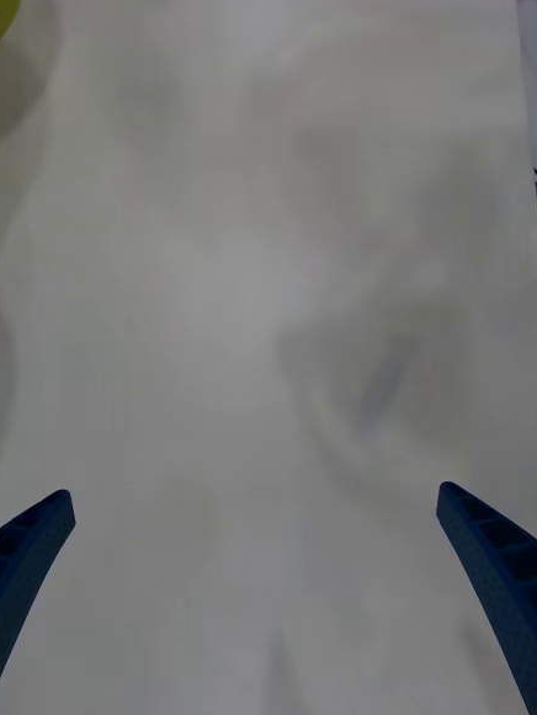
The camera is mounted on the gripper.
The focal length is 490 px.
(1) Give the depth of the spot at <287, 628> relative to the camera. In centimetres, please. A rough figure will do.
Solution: 30
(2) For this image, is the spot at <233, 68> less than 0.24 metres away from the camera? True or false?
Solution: False
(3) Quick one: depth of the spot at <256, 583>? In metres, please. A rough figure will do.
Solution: 0.31
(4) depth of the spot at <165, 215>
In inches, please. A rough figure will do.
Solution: 15
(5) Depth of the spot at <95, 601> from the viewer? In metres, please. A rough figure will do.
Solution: 0.32
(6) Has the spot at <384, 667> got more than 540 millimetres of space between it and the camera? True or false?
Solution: False
